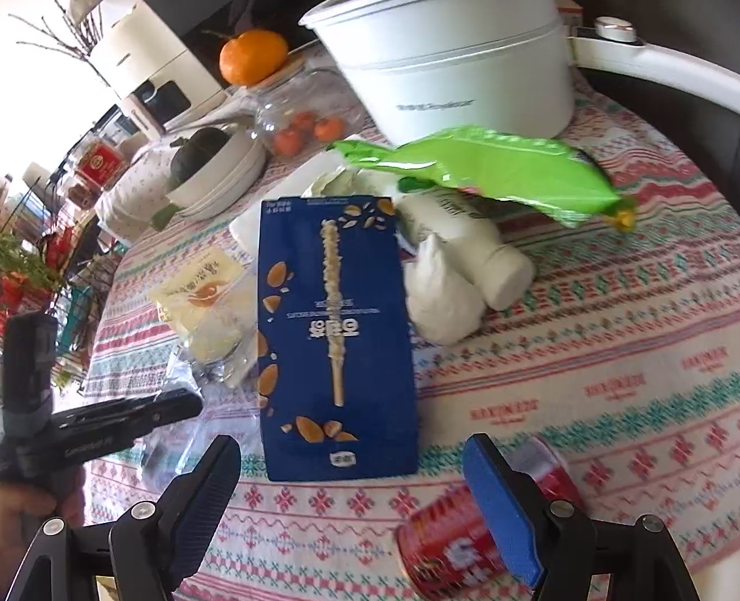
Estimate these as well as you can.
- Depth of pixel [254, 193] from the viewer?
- The depth is 440 mm.
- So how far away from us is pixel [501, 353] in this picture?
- That's 202 mm.
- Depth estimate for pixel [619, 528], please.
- I'd say 59 mm.
